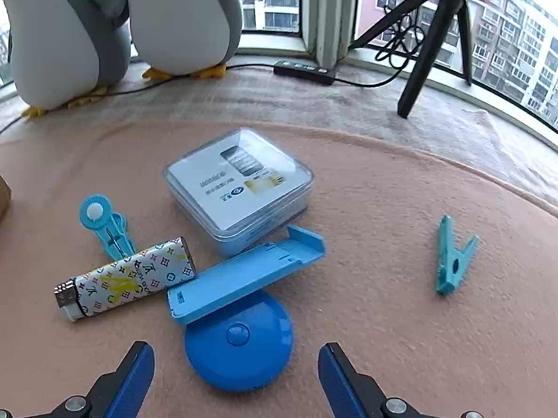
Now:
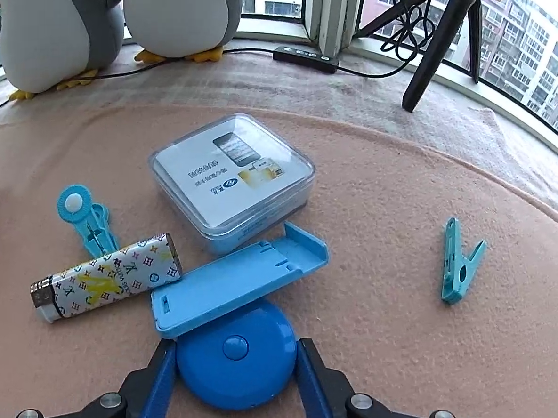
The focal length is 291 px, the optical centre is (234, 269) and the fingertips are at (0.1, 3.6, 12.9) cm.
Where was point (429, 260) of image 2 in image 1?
[423, 255]
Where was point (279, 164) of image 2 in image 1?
[281, 173]
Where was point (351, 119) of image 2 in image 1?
[348, 128]
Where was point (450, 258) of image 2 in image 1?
[444, 253]
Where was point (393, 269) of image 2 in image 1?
[388, 264]
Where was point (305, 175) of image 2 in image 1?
[305, 182]
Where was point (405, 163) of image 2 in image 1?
[400, 167]
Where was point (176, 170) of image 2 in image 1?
[188, 181]
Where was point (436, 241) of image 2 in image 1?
[430, 238]
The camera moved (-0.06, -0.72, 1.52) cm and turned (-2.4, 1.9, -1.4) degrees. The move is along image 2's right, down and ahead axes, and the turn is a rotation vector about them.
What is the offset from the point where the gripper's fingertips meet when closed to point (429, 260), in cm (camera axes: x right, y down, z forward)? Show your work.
In image 1: (423, 255)
Lens distortion: significant, but it mostly cancels in the depth
Without the rotation = (423, 255) rotated by (2.4, -1.9, 1.4) degrees = (410, 248)
Parallax in x = 410 - 429 = -19 px
Pixels from centre = 410 - 234 = 176 px
Depth = (focal length × move right - pixels from centre × move ahead) / parallax = (291 × (-0.06) - 176 × 1.52) / (-19) = (-17.46 - 267.52) / (-19) = -284.98 / (-19) = 15.0 cm
Right of the camera ≈ 11.9 cm
Down from the camera ≈ -0.6 cm
Offset = (right, down, depth) - fingertips = (11.9, -0.6, 15.0) - (0.1, 3.6, 12.9) = (11.8, -4.2, 2.1) cm
Would the fingertips close on that exact spot? no
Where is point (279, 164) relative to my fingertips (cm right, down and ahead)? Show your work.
In image 1: (281, 173)
Lens distortion: small
Without the rotation = (281, 173) rotated by (2.4, -1.9, 1.4) degrees = (274, 161)
Parallax in x = 274 - 279 = -5 px, too small to triangulate
Estimated depth ≈ 14.1 cm
Right of the camera ≈ 2.3 cm
Down from the camera ≈ -5.4 cm
Offset = (right, down, depth) - fingertips = (2.3, -5.4, 14.1) - (0.1, 3.6, 12.9) = (2.2, -9.0, 1.2) cm
Would the fingertips close on that exact spot? no
